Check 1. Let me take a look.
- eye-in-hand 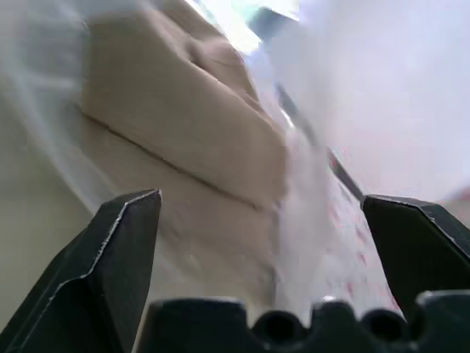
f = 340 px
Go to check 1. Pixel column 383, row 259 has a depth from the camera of 9cm.
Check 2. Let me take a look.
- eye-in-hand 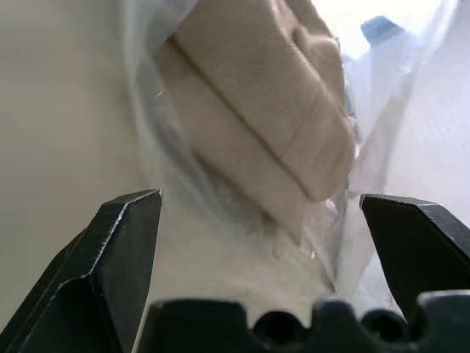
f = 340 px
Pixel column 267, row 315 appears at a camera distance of 6cm.
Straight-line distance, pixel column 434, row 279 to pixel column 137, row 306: 6cm.
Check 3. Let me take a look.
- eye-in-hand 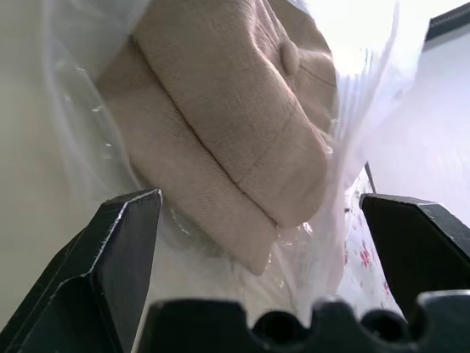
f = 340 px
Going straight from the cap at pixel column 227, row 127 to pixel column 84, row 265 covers 10cm.
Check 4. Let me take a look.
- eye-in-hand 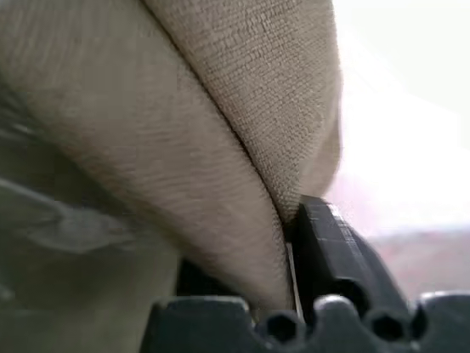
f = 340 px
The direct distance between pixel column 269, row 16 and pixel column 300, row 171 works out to 4cm.
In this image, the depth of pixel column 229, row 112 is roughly 7cm.
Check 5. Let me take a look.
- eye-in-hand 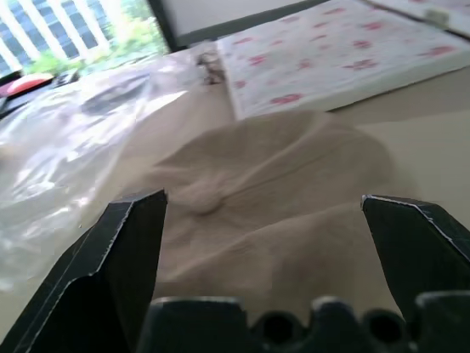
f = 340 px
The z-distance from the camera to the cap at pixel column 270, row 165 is 18cm.
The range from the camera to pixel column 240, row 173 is 18cm.
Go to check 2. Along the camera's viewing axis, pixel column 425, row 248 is 7cm out.
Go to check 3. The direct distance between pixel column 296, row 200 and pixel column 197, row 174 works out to 6cm.
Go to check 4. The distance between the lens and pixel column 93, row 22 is 7cm.
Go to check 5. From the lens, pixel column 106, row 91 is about 51cm away.
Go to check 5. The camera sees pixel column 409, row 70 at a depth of 26cm.
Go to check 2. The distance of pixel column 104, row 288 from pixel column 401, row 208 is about 7cm.
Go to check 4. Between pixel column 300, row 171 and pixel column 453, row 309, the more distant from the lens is pixel column 300, row 171.
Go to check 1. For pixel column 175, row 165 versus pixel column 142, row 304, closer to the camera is pixel column 142, row 304.
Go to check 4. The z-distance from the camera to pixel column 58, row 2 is 7cm.
